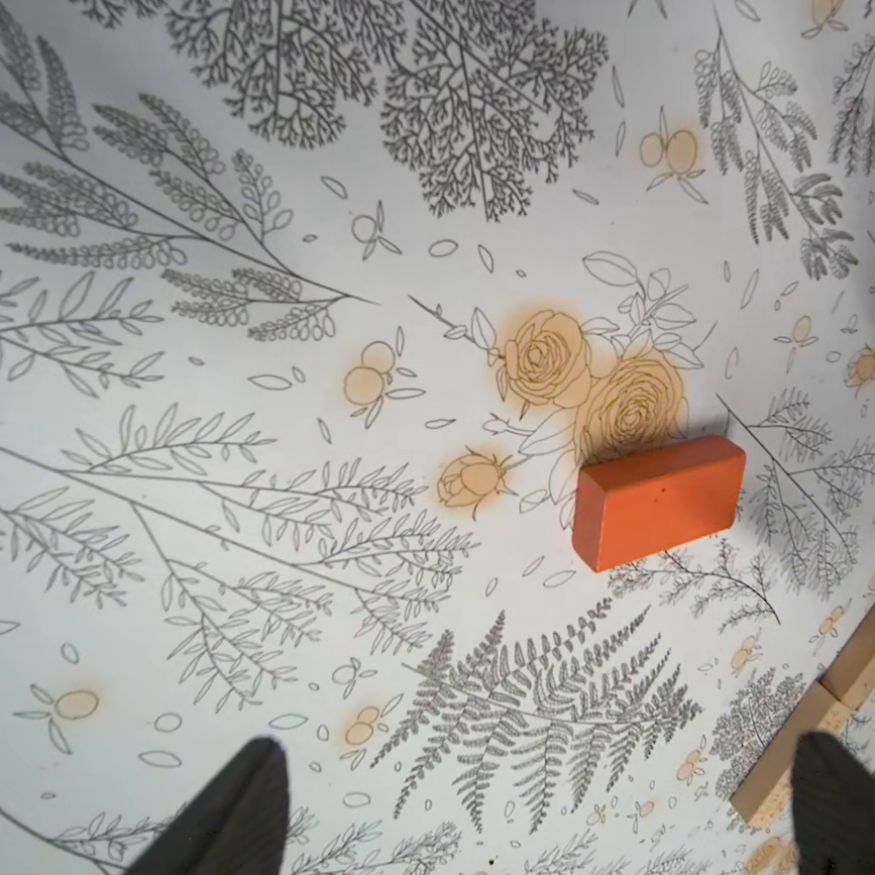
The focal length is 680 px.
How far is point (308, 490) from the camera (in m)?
0.173
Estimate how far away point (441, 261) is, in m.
0.168
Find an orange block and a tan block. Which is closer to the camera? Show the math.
Orange block: pixel (658, 499), depth ≈ 21.8 cm
Tan block: pixel (759, 797), depth ≈ 34.6 cm
Depths: 21.8 < 34.6
Closer: orange block
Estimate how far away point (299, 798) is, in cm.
20.8
